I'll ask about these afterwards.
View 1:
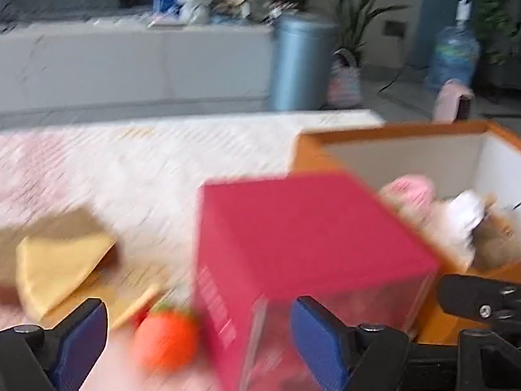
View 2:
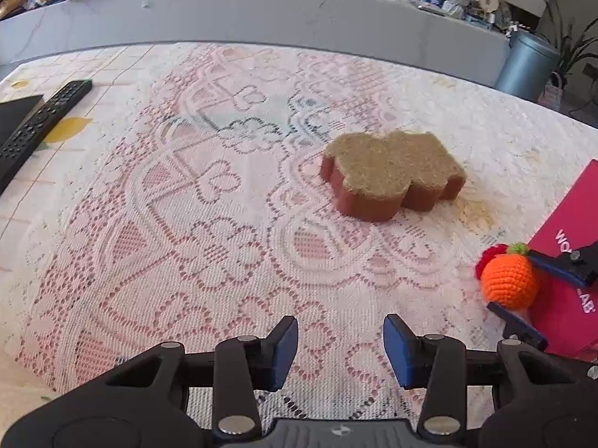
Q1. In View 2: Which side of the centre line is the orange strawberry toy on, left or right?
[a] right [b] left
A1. a

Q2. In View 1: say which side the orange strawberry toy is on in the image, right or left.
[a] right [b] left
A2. b

